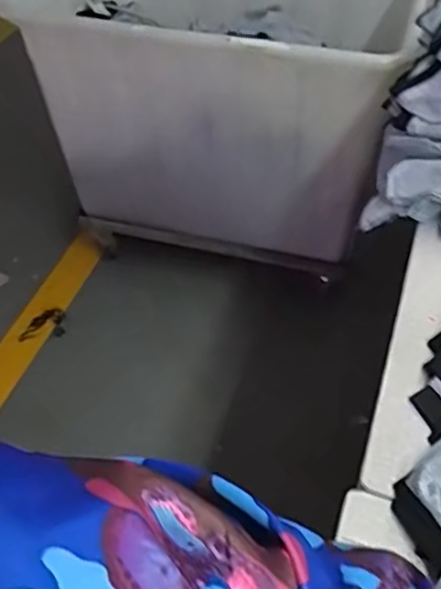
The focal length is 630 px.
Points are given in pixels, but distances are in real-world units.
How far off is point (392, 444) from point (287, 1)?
1.651m

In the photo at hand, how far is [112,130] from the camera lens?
1484mm

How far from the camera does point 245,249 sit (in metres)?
1.690

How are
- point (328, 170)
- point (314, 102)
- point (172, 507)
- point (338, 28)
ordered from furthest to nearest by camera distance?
point (338, 28), point (328, 170), point (314, 102), point (172, 507)

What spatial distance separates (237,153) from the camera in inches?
57.19

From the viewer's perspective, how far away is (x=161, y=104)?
1.365 m

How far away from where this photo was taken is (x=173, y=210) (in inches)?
65.34

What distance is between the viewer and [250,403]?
1.594 m

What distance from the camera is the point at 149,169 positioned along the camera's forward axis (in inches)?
61.70

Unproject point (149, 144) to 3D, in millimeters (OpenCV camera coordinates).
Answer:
(-168, -356, 1485)

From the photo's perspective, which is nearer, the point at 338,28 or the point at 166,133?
the point at 166,133

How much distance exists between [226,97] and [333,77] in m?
0.235

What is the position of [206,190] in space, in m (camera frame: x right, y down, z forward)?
(-0.036, -0.262, 1.589)

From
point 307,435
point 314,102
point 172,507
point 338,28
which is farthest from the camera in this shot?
point 338,28

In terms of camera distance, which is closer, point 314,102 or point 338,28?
point 314,102

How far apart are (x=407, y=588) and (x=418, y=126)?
0.685m

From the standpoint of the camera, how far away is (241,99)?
1.304 m

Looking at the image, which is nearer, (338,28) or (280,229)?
(280,229)

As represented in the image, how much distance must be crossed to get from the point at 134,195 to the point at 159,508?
4.890 ft

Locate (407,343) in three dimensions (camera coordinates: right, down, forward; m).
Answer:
(0.186, 0.049, 0.629)

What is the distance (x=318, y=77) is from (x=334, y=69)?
0.130 feet

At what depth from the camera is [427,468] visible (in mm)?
500

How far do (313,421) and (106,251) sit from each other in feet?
2.567
